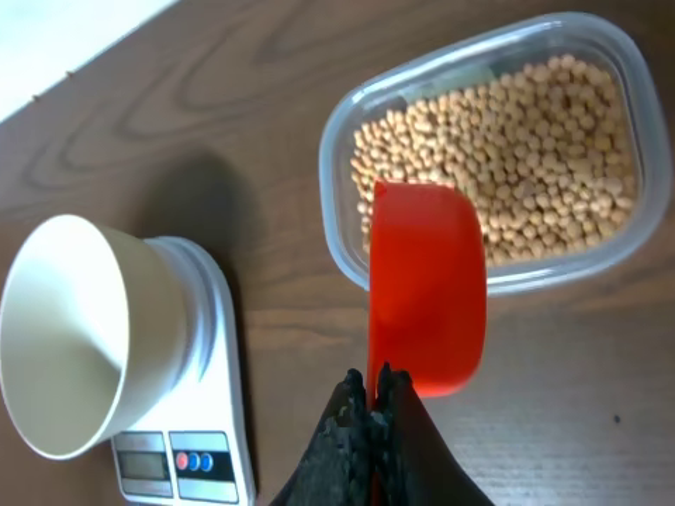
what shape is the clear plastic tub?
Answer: it's a rectangle with rounded corners.
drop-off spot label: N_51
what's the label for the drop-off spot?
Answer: N_51
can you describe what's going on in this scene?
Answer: a black gripper is holding a red scoop over a wooden-looking surface, with a clear tub of small round beige beans or seeds at the upper right. on the left, a cream-coloured cup sits on a white digital scale with a small display and coloured buttons.
Can you measure the spot at pixel [131, 45] to the red scoop at pixel [428, 287]? In cm, please.
Answer: 50.2 cm
Checking: how far is the spot at pixel [495, 322] from my camera right now? In cm, please.
Answer: 26.6 cm
Say which is nearer to the lens: the red scoop at pixel [428, 287] or the spot at pixel [322, 276].
Answer: the red scoop at pixel [428, 287]
Where along the depth axis is the spot at pixel [117, 207], counting from the camera? In cm, please.
Answer: 47.7 cm
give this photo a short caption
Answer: gripper holding a red scoop near dried beans
